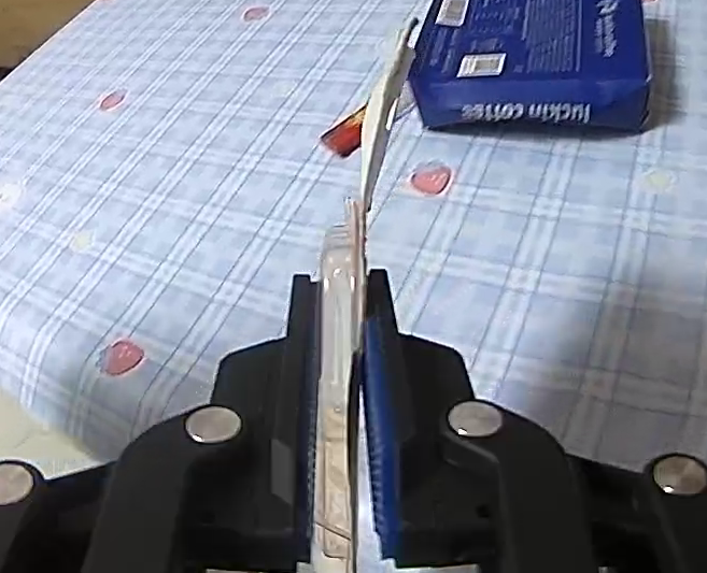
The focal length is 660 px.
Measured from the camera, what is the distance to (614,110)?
1.149ft

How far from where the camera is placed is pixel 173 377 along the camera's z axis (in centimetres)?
34.7

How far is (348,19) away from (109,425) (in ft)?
1.263

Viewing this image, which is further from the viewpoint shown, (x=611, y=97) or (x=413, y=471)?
(x=611, y=97)

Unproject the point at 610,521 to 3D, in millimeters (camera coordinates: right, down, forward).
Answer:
(31, 31, 75)

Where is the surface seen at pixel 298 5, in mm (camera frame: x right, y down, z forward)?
(-51, -259, 575)

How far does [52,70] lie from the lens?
63.1 cm

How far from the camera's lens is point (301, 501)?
78mm

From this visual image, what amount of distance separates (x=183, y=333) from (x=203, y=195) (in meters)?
0.113

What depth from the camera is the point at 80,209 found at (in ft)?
1.511

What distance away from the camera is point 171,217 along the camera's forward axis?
430 mm

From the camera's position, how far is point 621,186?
13.74 inches

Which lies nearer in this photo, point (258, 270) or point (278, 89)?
point (258, 270)

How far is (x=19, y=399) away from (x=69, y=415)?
53 millimetres

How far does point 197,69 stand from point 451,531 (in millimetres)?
542

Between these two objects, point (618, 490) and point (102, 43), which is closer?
point (618, 490)

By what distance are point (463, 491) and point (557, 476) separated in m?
0.012

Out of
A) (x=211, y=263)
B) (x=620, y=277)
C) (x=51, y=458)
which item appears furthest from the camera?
(x=51, y=458)

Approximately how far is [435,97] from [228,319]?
18.0cm

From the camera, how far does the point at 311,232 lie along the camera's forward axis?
39.0 centimetres

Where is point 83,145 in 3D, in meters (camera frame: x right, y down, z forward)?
(-0.227, -0.111, 0.516)

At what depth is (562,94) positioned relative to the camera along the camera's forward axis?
1.167 ft

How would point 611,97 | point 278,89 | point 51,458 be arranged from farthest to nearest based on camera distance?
point 51,458
point 278,89
point 611,97
